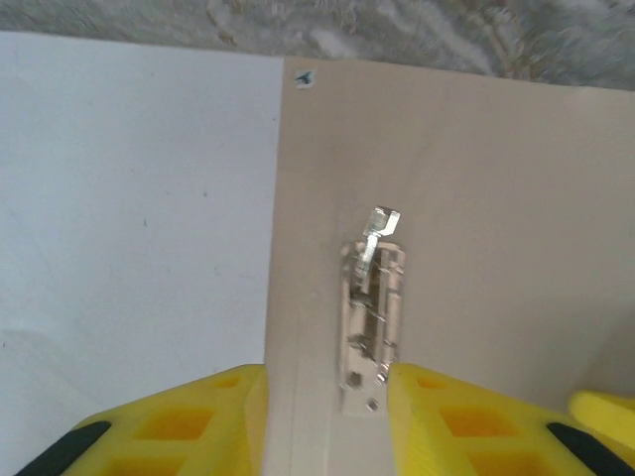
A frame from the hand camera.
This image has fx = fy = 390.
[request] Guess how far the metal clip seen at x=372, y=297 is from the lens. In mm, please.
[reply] approx. 227 mm
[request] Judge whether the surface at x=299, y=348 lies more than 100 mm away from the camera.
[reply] yes
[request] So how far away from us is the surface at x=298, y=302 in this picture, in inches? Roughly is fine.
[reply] approx. 9 in
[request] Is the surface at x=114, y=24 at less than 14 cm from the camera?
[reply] no
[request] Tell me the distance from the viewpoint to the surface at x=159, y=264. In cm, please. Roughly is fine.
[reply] approx. 22 cm
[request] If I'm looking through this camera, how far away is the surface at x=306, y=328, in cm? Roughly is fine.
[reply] approx. 22 cm
